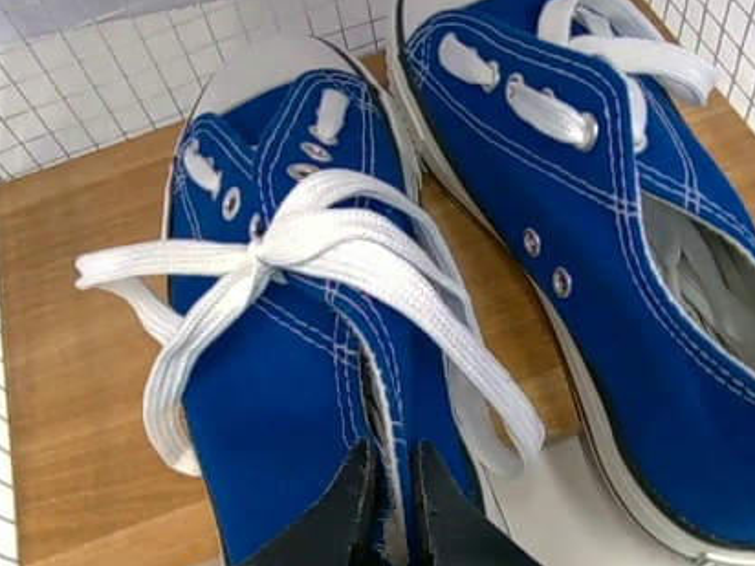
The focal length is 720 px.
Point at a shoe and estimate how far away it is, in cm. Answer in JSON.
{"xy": [316, 330], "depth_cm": 16.4}
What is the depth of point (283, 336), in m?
0.168
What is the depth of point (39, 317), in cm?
26.8
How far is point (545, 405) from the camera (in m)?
0.227
